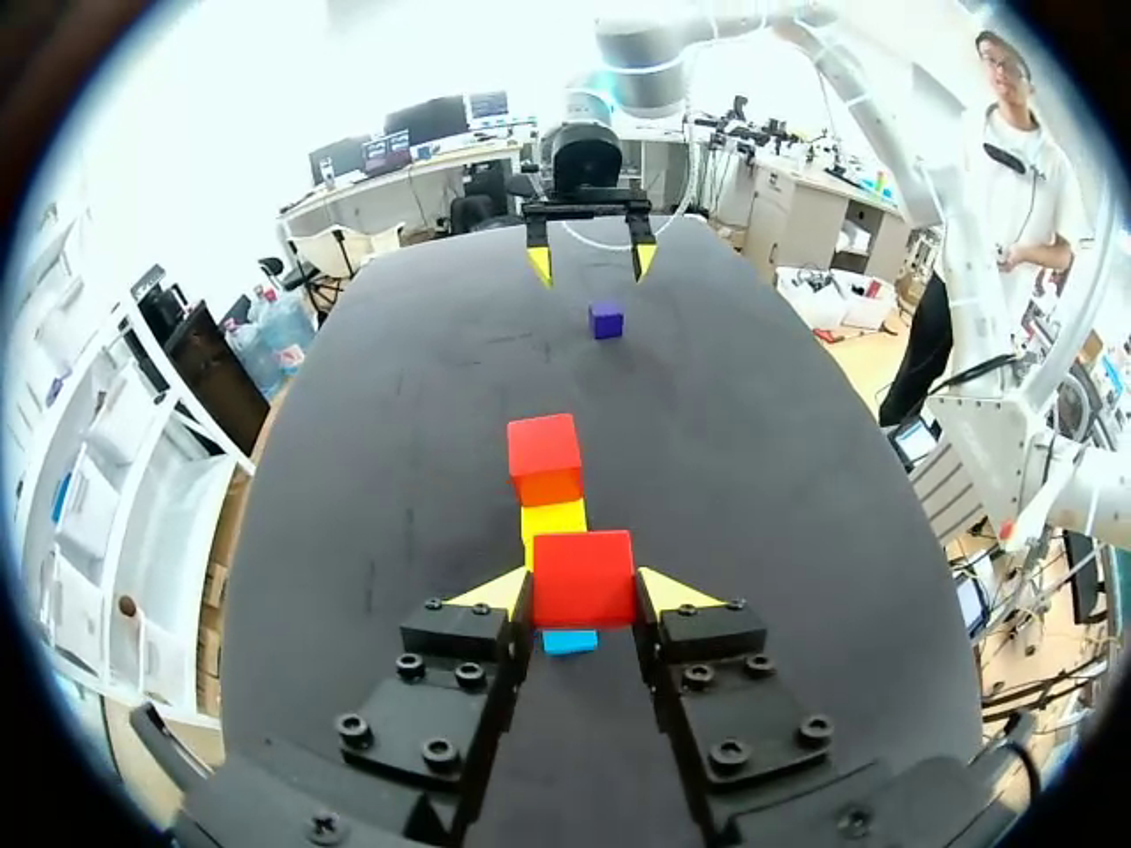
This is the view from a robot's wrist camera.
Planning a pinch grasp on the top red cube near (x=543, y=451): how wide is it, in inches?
1.2 inches
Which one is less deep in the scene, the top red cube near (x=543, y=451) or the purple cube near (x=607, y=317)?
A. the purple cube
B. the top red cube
B
